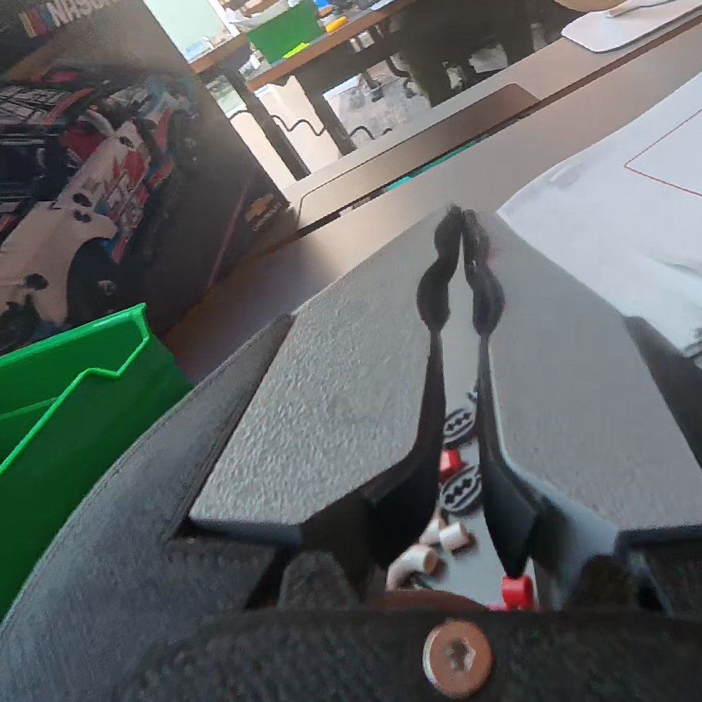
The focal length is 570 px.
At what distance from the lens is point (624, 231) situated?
0.257 meters

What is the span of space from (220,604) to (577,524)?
0.128ft

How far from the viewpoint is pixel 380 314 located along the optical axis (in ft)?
0.317

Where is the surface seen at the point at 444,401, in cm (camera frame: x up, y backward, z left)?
(-0.7, -8.9, -1.6)

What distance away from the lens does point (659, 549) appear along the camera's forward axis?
0.061 meters

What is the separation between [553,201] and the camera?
0.316 metres

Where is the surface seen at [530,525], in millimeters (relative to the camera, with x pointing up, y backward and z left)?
(-21, -72, -24)

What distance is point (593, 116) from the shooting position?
0.375 m

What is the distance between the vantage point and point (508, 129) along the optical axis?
44.6 cm

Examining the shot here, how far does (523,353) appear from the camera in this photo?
86 mm

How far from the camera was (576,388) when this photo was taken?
0.257ft

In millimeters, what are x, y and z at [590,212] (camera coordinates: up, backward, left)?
(77, -285, -135)

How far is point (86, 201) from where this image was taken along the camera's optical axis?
47.0 cm
